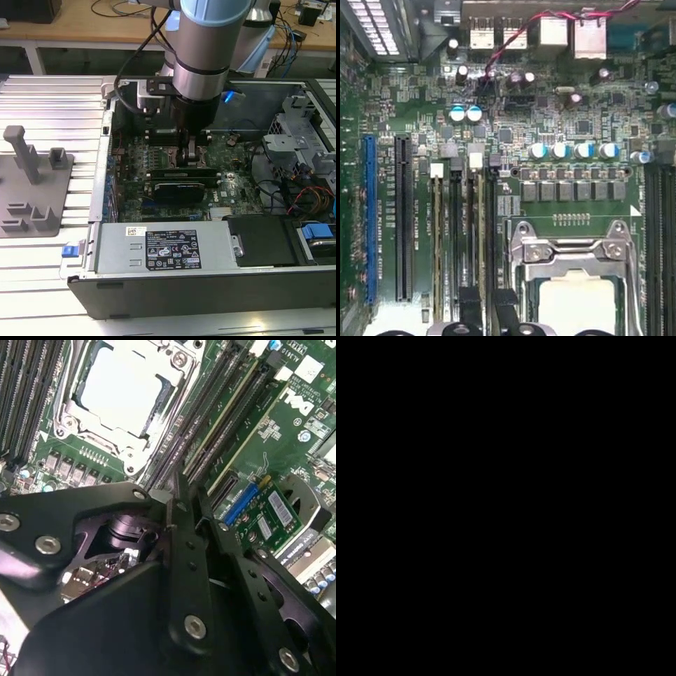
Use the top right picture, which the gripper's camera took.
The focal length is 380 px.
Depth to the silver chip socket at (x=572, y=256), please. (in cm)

About 21.7 centimeters from the camera.

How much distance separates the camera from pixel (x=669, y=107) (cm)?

22.5 centimeters from the camera.

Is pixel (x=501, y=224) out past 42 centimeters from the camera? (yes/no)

No

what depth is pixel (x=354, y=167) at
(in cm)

16.6 centimeters, roughly.

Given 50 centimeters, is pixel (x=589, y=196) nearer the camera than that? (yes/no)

Yes

